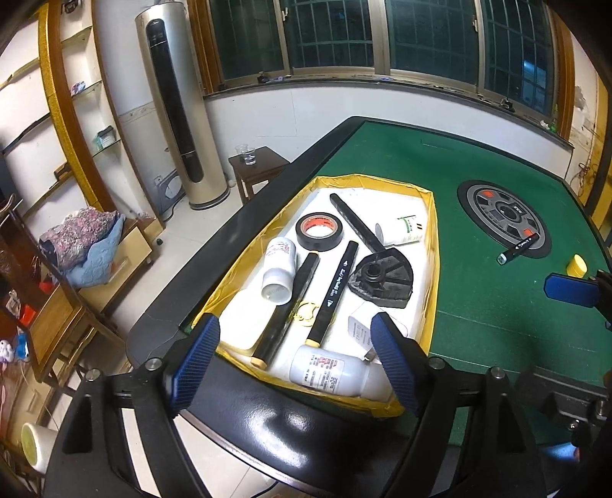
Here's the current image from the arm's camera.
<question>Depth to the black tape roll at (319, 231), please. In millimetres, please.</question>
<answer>The depth is 292 mm.</answer>
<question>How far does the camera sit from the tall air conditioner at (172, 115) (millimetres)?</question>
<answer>1183 mm or so.</answer>
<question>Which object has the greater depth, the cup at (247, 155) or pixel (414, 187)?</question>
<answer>I think the cup at (247, 155).</answer>
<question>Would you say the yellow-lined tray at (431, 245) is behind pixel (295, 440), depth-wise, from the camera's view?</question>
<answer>yes</answer>
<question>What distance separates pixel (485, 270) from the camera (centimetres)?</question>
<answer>21.4 cm.</answer>
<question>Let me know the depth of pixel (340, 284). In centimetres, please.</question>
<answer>Depth: 21.8 cm.</answer>
